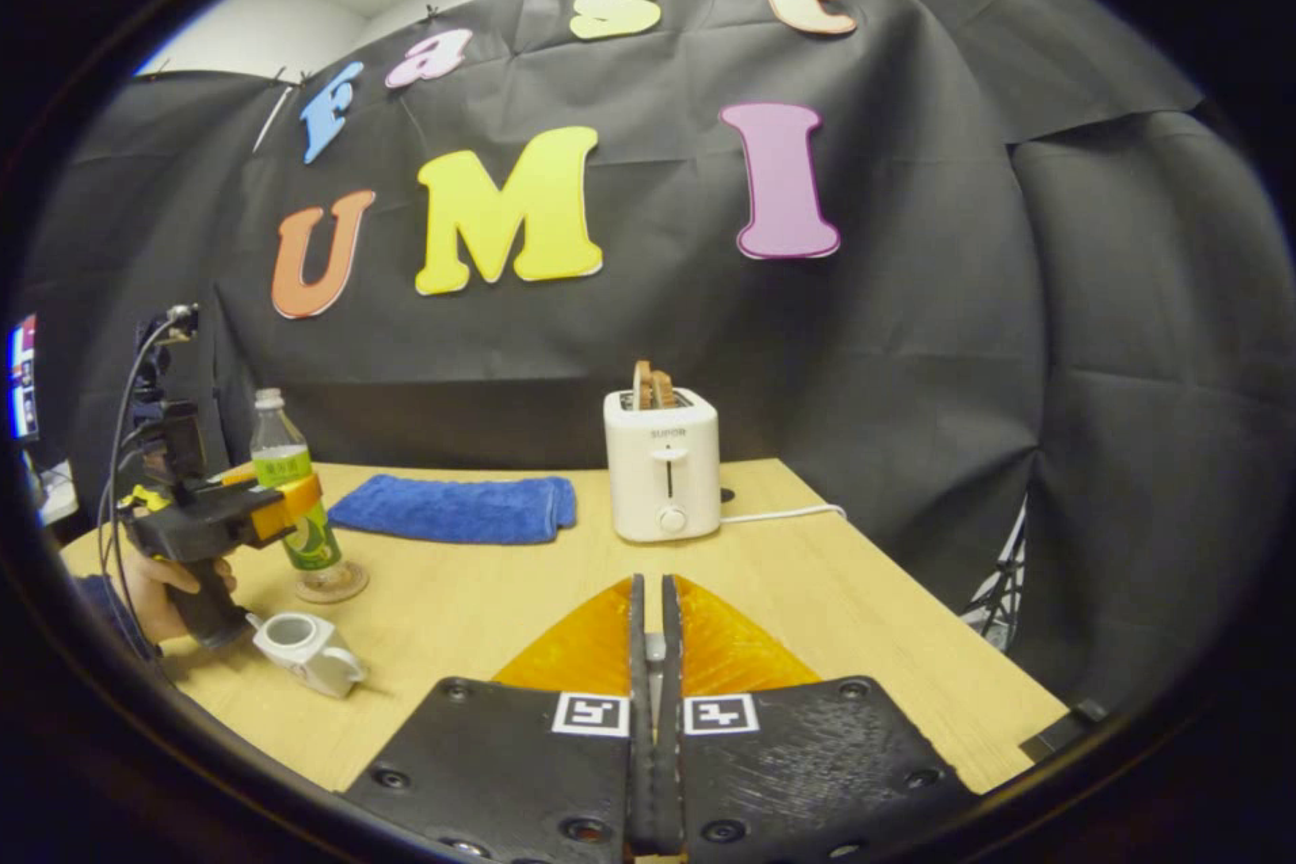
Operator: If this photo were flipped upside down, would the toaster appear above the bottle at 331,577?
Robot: no
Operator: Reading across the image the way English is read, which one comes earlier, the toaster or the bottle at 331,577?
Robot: the bottle
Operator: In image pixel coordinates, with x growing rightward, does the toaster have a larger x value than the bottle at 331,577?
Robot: yes
